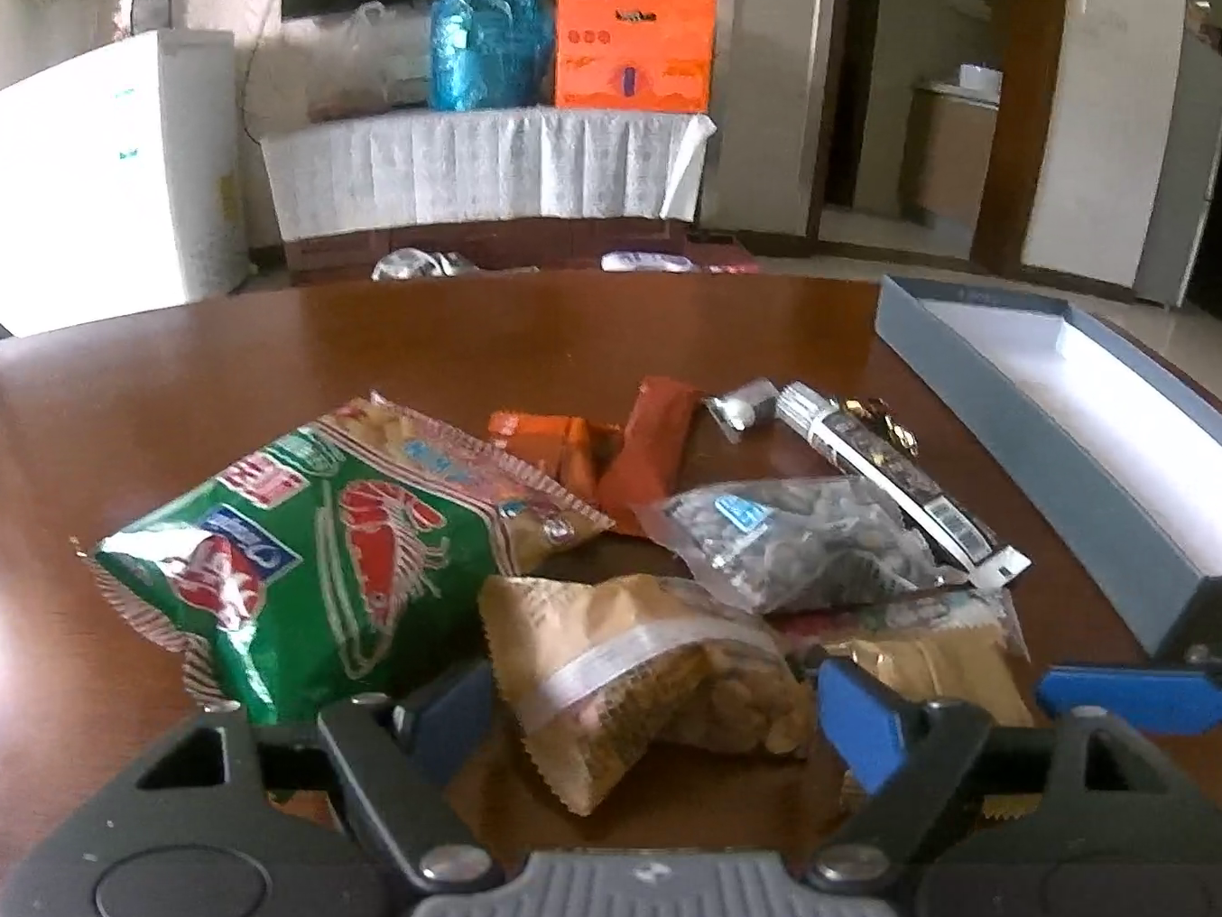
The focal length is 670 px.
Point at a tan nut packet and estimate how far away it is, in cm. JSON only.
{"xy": [615, 667], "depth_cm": 15.0}
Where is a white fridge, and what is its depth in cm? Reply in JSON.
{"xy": [1176, 255], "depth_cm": 216.6}
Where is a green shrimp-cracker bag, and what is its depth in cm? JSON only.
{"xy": [328, 565], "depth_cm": 16.3}
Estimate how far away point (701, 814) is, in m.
0.16
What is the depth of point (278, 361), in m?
0.34
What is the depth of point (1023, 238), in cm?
211.1
